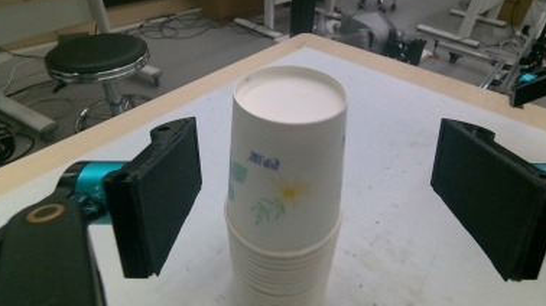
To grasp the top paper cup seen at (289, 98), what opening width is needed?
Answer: Just about 54mm.
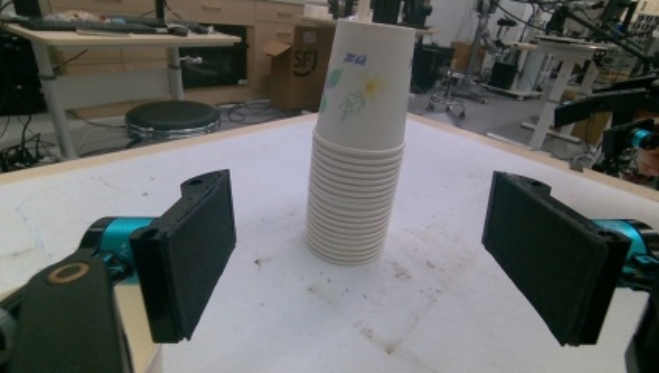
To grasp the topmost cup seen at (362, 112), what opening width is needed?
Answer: Just about 56mm.
